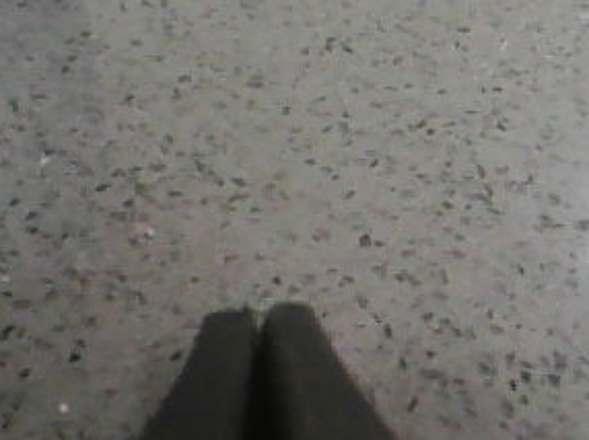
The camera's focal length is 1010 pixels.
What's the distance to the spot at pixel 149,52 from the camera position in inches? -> roughly 8.6 inches
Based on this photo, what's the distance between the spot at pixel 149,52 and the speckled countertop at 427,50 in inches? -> roughly 2.5 inches
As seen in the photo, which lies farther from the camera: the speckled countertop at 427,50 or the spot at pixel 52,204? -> the speckled countertop at 427,50
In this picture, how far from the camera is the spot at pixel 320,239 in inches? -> roughly 7.2 inches
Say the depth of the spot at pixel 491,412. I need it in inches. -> roughly 6.3 inches
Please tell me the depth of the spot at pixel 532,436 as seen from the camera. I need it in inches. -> roughly 6.2 inches
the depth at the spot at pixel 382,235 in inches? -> roughly 7.3 inches
